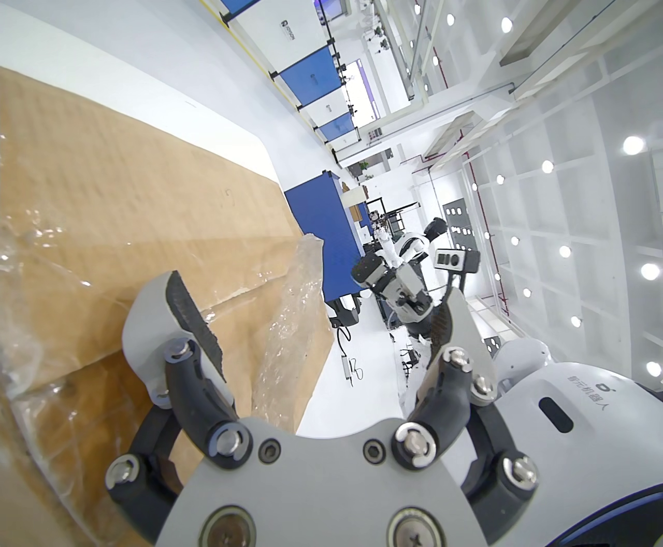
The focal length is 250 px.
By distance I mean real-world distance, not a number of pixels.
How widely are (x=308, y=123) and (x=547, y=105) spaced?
15.025 feet

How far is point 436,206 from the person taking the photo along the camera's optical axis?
7.209 meters

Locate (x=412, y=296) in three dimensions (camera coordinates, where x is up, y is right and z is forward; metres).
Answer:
(-0.020, 0.121, 0.335)

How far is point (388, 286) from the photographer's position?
0.407 meters

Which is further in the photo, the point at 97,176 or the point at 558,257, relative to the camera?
the point at 558,257

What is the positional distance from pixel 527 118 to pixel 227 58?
18.733 ft

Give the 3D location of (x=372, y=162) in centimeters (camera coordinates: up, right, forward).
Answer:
(336.4, 142.9, 696.9)

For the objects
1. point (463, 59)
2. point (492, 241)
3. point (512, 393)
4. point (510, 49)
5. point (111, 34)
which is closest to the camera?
point (512, 393)

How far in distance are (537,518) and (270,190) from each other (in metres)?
0.524

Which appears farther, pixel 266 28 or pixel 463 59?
pixel 463 59

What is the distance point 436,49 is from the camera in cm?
539.5

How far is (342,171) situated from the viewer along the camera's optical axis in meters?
6.753

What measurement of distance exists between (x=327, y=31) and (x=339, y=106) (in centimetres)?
179.1

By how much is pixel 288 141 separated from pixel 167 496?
4187mm

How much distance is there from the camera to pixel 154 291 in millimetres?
88

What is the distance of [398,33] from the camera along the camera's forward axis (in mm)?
5419

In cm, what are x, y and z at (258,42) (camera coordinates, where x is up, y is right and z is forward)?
(321.3, -86.7, 315.6)

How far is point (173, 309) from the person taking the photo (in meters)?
0.084

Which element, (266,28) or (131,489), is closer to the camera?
(131,489)

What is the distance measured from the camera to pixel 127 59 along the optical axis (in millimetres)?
1233

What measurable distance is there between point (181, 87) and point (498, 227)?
7.747 meters

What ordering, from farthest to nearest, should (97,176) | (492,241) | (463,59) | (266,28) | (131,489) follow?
(492,241)
(463,59)
(266,28)
(97,176)
(131,489)

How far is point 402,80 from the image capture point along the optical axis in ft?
18.822
